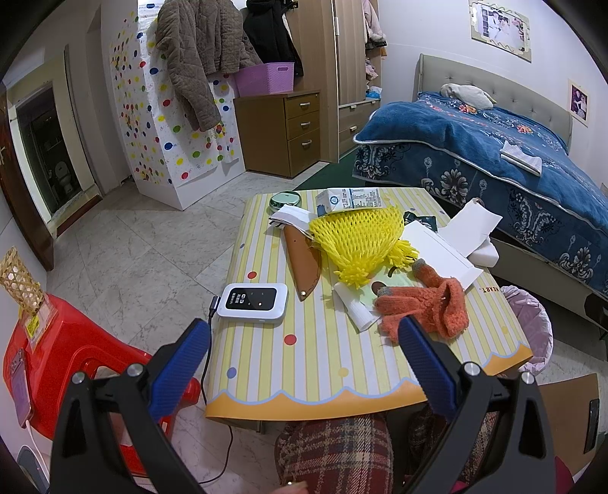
is the point at (423, 79) nearer to camera compared to the point at (267, 433)
True or false?
False.

How far away from the viewer does the point at (296, 128) sit? Answer in a sentence.
Looking through the camera, the point at (296, 128) is about 136.5 cm away.

What's the camera's distance to the point at (336, 282)? Answer in a sentence.
Looking through the camera, the point at (336, 282) is about 34.5 cm away.

Find the distance between the point at (105, 267) and the camera. Answer in a sentence.
The camera is separated from the point at (105, 267) by 105.4 cm.

